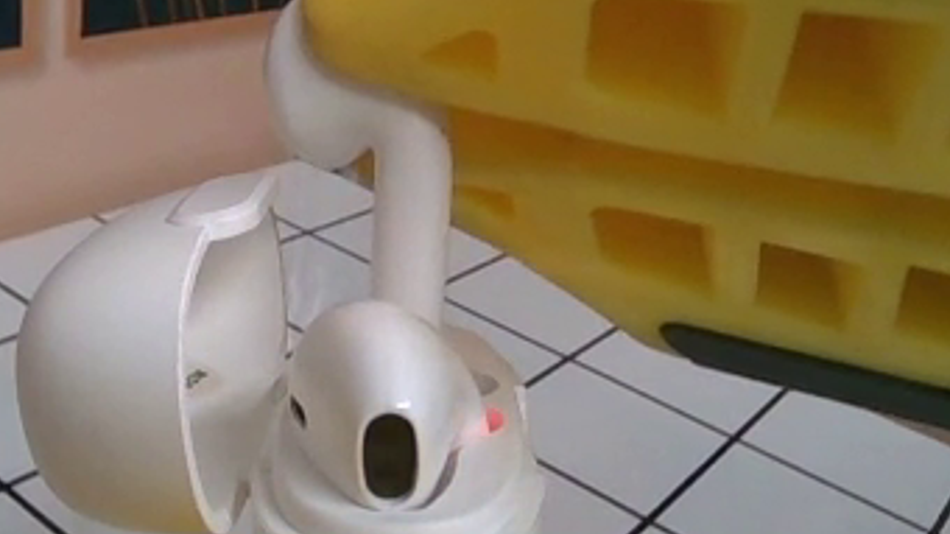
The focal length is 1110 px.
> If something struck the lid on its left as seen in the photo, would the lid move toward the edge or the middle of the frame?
the middle
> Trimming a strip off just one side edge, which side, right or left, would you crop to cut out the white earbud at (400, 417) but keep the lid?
right
